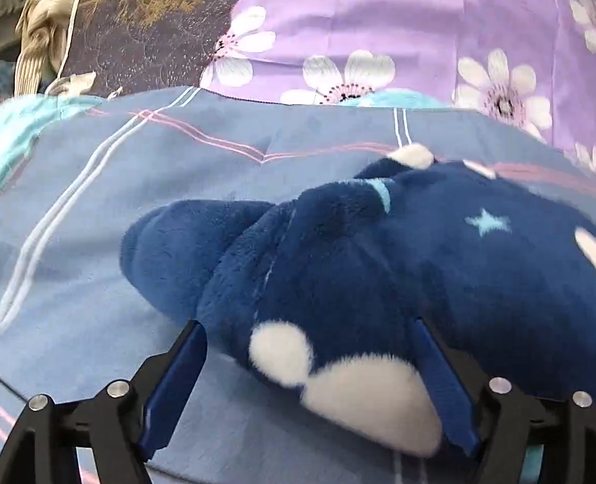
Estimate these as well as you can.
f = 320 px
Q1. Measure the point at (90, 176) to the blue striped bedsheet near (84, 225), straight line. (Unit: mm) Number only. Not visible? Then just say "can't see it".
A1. 58

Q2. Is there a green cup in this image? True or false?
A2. False.

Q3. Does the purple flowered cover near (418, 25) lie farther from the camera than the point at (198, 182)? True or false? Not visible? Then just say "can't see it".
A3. True.

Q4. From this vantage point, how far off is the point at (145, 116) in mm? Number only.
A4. 318

